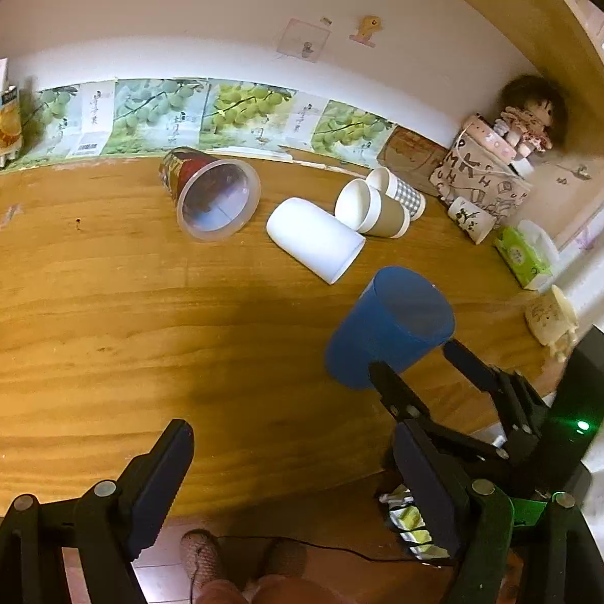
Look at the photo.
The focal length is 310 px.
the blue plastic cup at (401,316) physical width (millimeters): 59
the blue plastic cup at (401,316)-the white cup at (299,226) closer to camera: blue plastic cup
